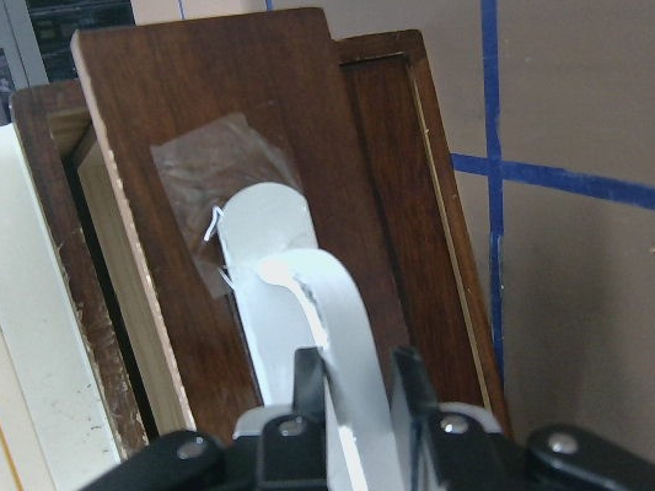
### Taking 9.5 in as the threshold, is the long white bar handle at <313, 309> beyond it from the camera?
no

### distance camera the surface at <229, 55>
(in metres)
0.174 m

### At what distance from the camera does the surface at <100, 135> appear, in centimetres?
15.9 cm

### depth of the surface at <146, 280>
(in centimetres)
16.8 cm

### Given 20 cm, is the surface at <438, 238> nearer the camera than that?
no

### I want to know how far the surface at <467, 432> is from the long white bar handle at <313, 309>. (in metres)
0.056 m

